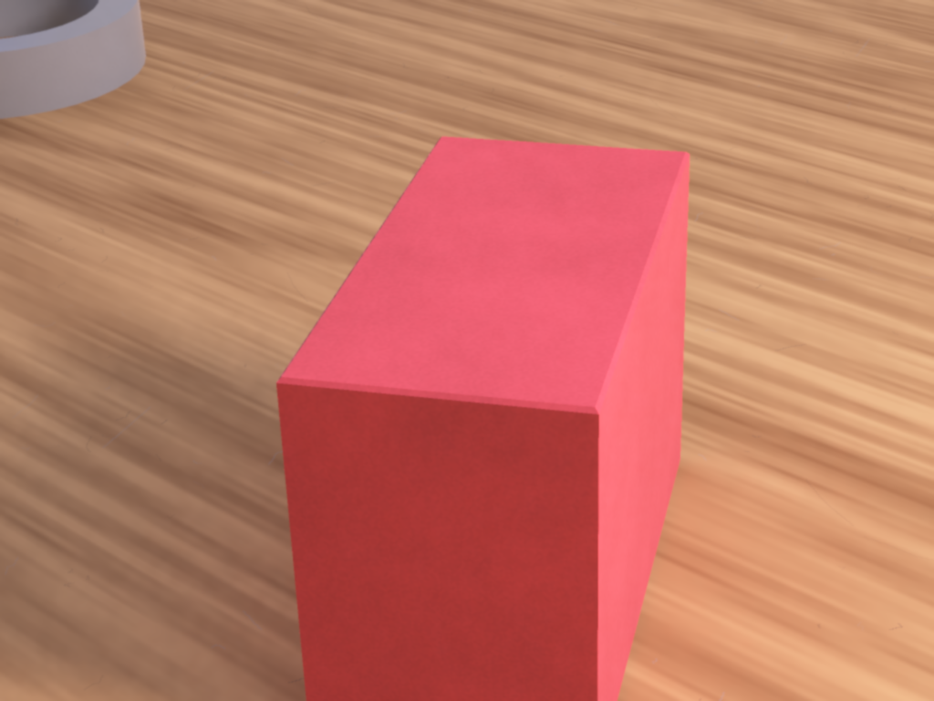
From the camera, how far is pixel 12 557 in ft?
1.30

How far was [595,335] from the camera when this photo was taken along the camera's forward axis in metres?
0.31

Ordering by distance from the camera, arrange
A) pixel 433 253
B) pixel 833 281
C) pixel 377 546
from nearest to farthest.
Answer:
pixel 377 546
pixel 433 253
pixel 833 281

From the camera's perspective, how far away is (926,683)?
34.9 cm

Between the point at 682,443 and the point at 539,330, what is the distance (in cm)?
12.3

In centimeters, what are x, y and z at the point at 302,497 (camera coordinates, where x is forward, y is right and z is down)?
(31.4, -2.9, 2.6)

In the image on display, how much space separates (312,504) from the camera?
314 millimetres

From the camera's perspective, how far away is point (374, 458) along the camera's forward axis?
306mm

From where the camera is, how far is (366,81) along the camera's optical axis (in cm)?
65.1

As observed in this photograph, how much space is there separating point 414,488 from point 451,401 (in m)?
0.02

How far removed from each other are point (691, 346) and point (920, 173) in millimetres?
136

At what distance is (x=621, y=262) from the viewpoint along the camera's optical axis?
33.7 cm

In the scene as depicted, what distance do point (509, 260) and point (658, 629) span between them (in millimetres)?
84

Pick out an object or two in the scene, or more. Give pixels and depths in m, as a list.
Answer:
- box (491,428): 0.297 m

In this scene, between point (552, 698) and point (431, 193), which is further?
point (431, 193)

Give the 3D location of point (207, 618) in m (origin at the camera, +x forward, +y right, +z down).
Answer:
(0.374, -0.054, 0.056)

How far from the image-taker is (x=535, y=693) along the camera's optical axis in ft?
1.06

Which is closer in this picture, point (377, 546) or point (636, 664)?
point (377, 546)
